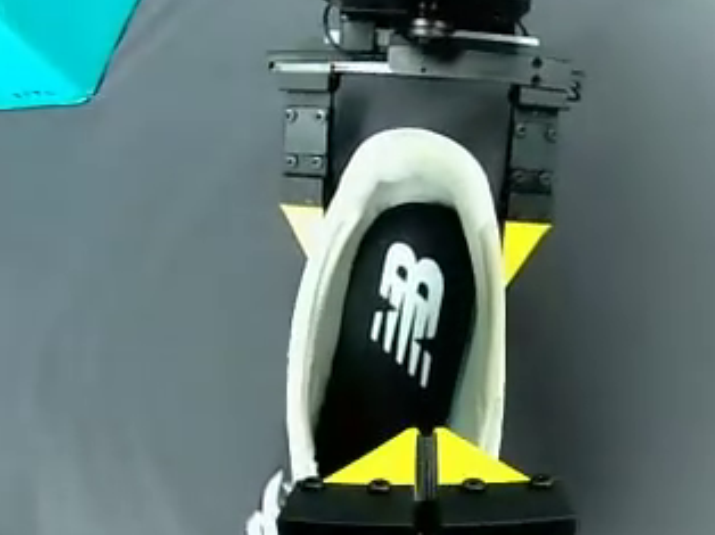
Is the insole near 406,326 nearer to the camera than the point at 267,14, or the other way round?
the insole near 406,326
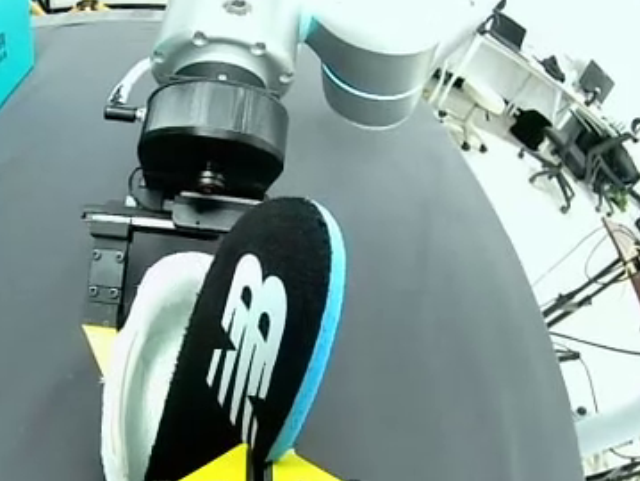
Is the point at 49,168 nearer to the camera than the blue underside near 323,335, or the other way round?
the blue underside near 323,335
